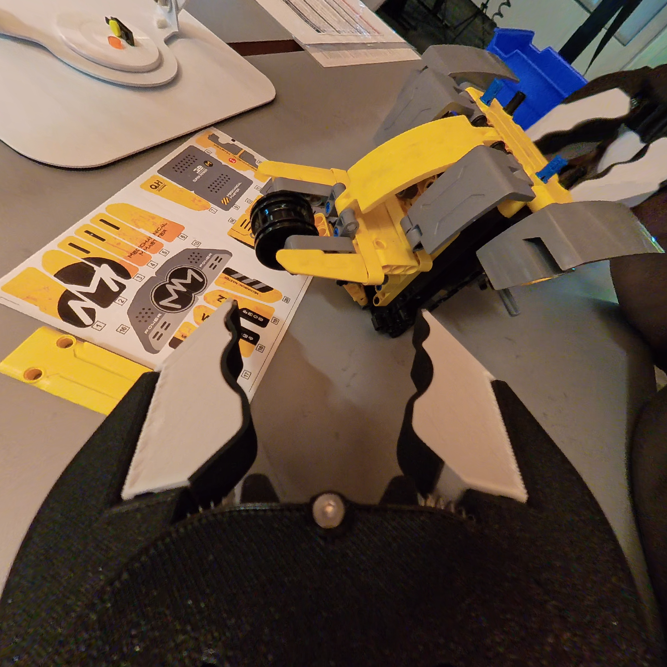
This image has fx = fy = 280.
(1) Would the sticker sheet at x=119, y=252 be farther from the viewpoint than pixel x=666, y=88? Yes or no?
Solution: no
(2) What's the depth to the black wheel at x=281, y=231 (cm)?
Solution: about 13.2 cm
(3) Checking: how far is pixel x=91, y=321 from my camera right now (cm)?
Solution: about 13.8 cm
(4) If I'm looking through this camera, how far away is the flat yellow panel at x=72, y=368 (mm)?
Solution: about 121 mm
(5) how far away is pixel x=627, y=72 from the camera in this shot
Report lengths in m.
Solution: about 0.192 m
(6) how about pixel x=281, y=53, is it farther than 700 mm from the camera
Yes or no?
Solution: no
